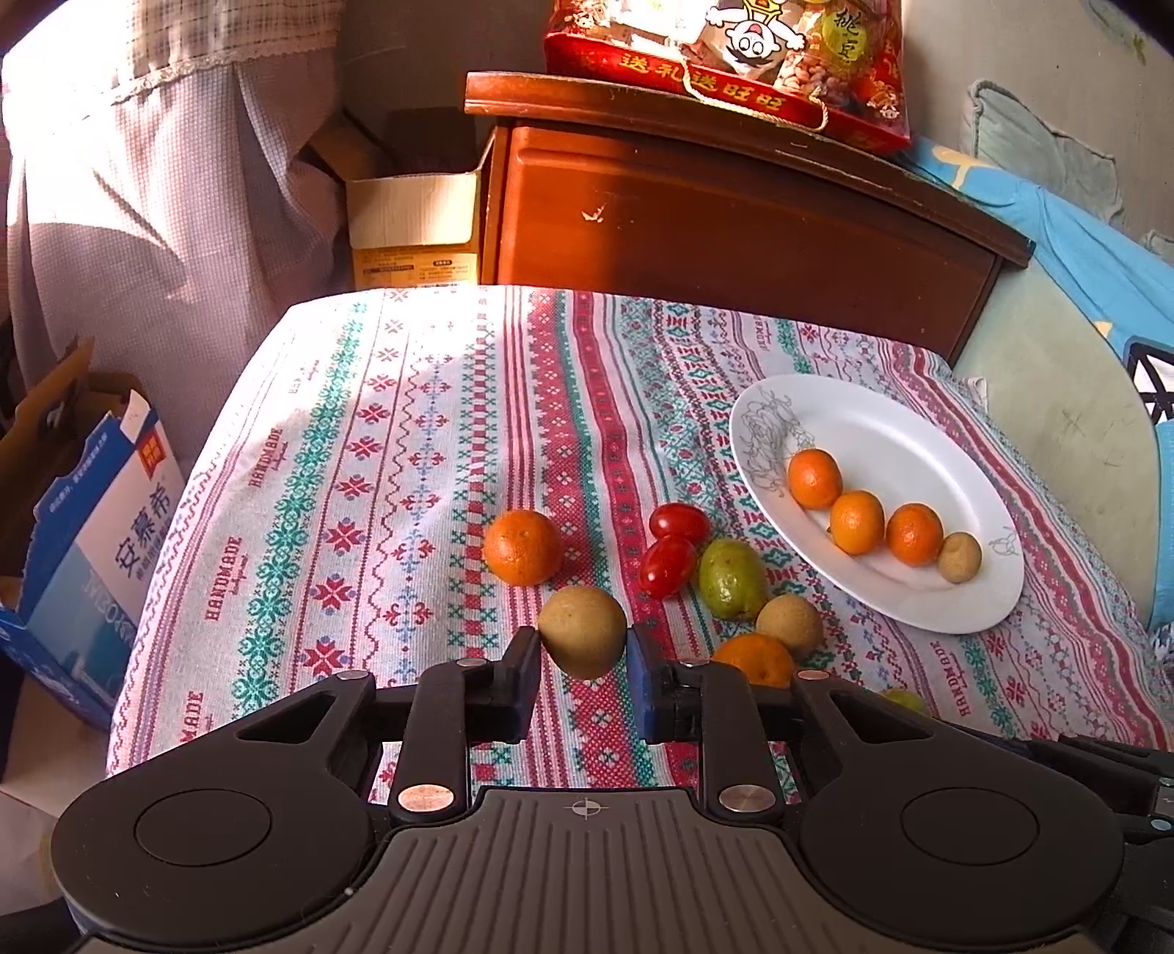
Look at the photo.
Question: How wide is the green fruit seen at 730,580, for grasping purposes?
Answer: 1.1 inches

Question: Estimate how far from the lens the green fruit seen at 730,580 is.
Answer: Somewhere near 8.1 inches.

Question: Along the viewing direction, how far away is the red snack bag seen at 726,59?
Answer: 15.5 inches or so.

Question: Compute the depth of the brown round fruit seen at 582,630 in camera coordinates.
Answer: Looks like 5.4 inches.

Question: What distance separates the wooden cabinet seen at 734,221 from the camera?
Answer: Its depth is about 13.8 inches.

